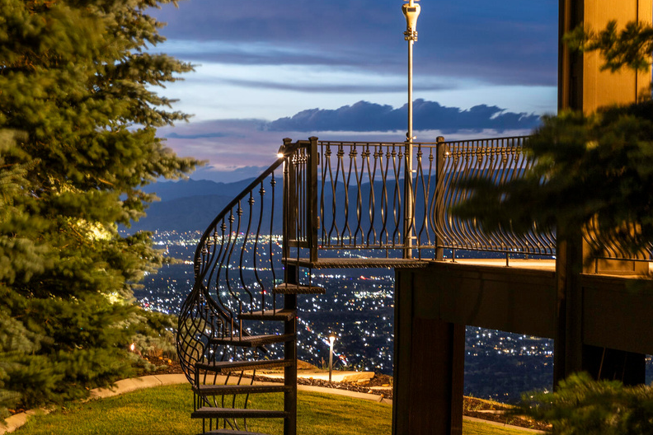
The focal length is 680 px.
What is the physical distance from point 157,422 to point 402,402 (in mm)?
3653

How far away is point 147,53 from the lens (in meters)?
10.1

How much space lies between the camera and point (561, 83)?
16.0 feet

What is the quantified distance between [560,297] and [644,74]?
177 cm

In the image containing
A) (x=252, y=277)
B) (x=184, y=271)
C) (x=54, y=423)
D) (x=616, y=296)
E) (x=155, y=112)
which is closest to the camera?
(x=616, y=296)

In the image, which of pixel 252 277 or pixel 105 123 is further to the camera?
pixel 252 277

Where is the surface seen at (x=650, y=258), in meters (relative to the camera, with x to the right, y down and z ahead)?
(2.12, 0.27, 4.45)

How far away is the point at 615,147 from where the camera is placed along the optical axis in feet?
4.81

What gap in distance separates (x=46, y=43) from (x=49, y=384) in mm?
2839

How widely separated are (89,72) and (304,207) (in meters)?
2.43

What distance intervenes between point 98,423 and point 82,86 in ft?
14.9

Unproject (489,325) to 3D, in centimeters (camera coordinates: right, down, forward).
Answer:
(135, 89, 559)

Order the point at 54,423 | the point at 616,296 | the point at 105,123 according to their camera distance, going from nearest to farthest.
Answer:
the point at 616,296
the point at 105,123
the point at 54,423

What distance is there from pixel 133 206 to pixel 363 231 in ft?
13.6

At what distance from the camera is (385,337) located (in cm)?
3481

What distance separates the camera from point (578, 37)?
1715 millimetres

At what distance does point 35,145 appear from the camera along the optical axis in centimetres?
641

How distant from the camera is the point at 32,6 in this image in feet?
22.1

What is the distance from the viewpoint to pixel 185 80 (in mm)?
10545

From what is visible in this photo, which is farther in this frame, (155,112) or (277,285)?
(155,112)

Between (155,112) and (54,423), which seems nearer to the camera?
(54,423)

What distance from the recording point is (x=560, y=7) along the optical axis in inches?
190

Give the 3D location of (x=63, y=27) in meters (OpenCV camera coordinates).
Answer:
(-2.23, -1.61, 5.76)
